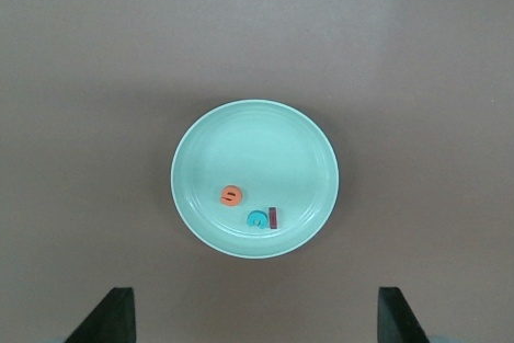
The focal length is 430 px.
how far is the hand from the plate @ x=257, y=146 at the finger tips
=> Around 355 millimetres to the plate @ x=257, y=146.
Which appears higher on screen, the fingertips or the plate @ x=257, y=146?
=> The plate @ x=257, y=146 is higher in the shot.
